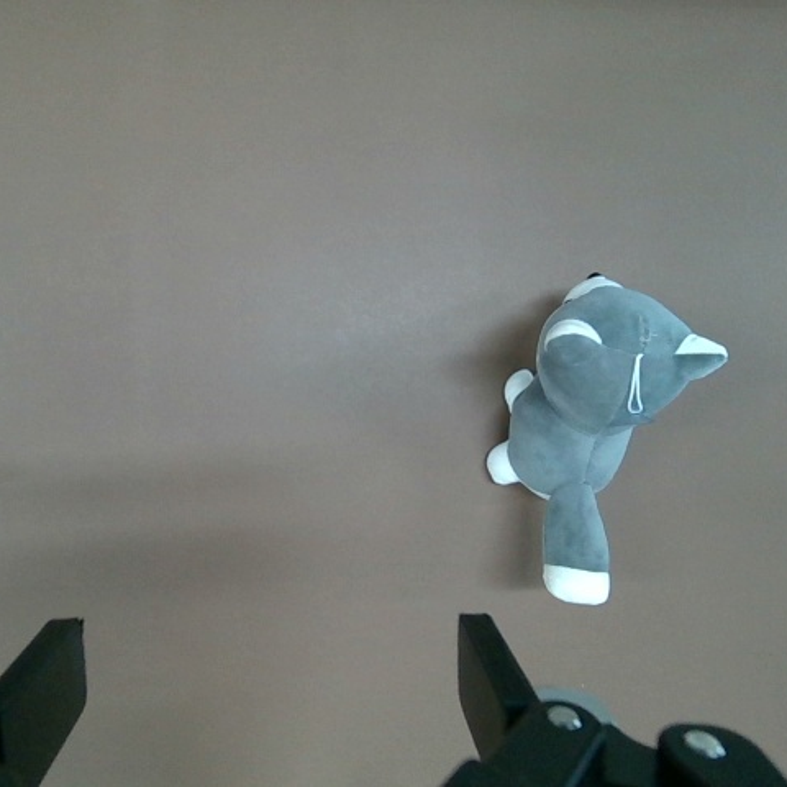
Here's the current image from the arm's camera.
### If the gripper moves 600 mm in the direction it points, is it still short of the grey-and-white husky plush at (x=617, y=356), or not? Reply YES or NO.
NO

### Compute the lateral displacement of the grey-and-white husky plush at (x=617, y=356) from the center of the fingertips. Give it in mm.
242 to the right

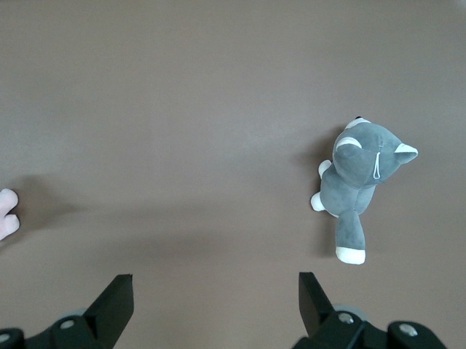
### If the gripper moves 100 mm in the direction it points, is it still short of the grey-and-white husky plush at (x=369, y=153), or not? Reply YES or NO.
YES

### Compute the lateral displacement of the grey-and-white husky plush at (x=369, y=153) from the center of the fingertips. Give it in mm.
240 to the right

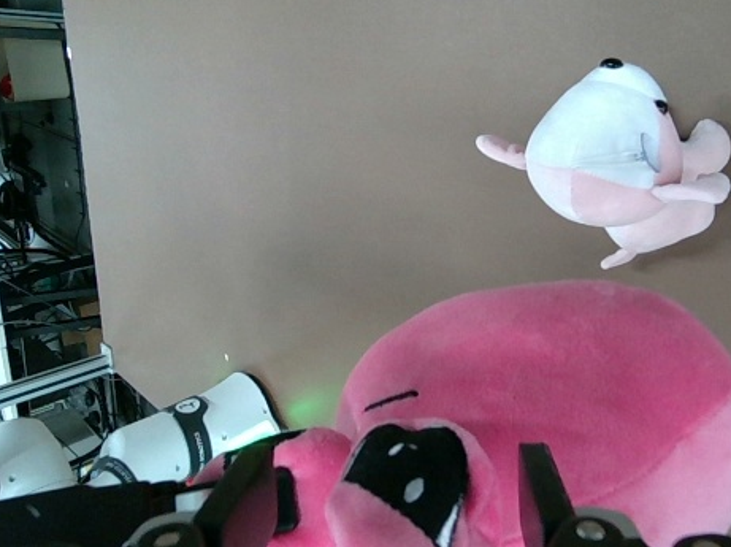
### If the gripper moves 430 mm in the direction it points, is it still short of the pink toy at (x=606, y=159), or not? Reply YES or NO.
NO

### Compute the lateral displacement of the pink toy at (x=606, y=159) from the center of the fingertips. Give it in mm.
120 to the right

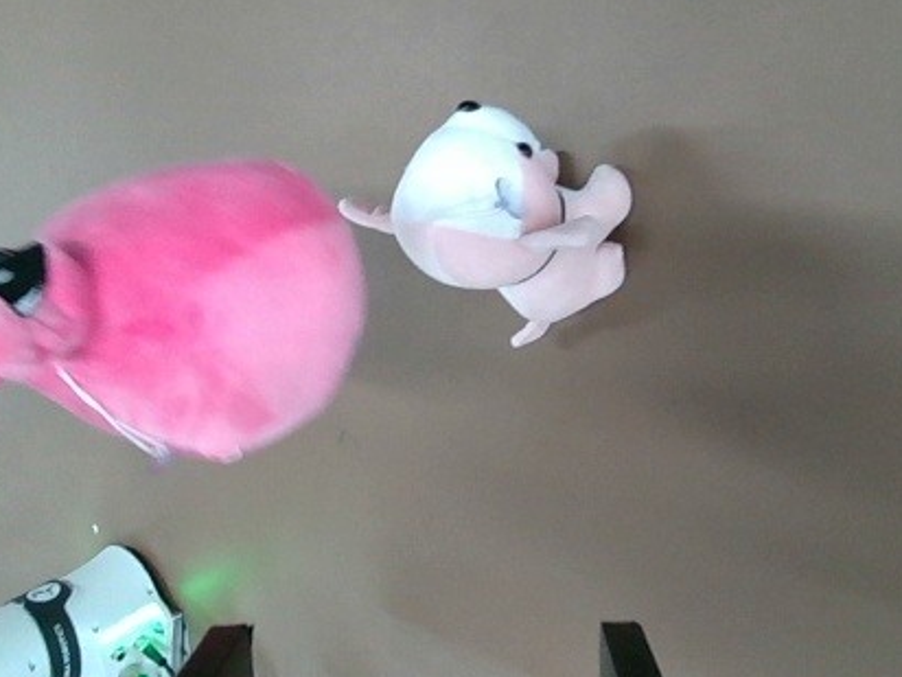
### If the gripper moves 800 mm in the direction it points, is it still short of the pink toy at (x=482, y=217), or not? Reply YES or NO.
NO

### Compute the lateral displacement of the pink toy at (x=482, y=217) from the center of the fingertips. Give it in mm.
15 to the right

